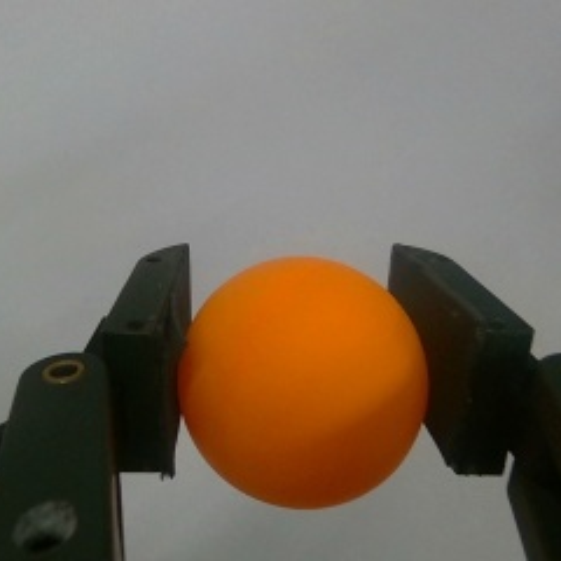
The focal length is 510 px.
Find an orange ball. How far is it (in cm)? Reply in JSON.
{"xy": [305, 368], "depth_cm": 7.9}
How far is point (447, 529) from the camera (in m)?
0.193
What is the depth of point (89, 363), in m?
0.075
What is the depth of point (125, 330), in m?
0.077
